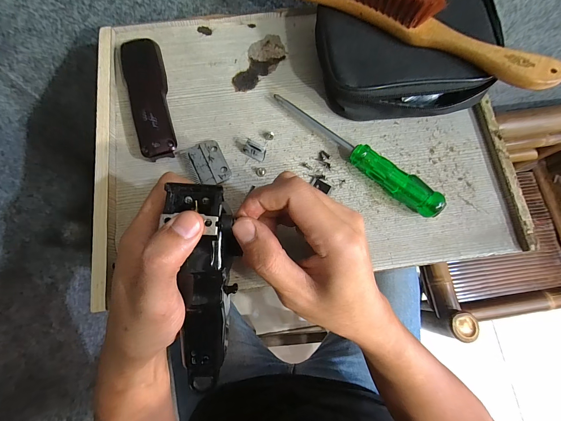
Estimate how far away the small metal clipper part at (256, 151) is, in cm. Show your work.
Opposite edges: (244, 145), (265, 156)
Real size parallel to the image plane ~ 2.4 cm
Size in pixels = sqrt((265 - 244)**2 + (156 - 145)**2) = 24 px
Focal length ~ 270 px
Depth = focal length * real size / size in pixels = 270 * 2.4 / 24 = 27.0 cm
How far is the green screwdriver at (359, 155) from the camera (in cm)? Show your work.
Opposite edges: (272, 97), (442, 210)
Real size parallel to the image plane ~ 19.6 cm
Size in pixels = sqrt((442 - 272)**2 + (210 - 97)**2) = 204 px
Depth = focal length * real size / size in pixels = 270 * 19.6 / 204 = 25.9 cm
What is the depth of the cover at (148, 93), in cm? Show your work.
Opposite edges: (137, 39), (163, 157)
Real size parallel to the image plane ~ 12.3 cm
Size in pixels = sqrt((163 - 137)**2 + (157 - 39)**2) = 121 px
Depth = focal length * real size / size in pixels = 270 * 12.3 / 121 = 27.4 cm
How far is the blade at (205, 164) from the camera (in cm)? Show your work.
Opposite edges: (200, 142), (220, 184)
Real size parallel to the image plane ~ 4.6 cm
Size in pixels = sqrt((220 - 200)**2 + (184 - 142)**2) = 47 px
Depth = focal length * real size / size in pixels = 270 * 4.6 / 47 = 26.4 cm
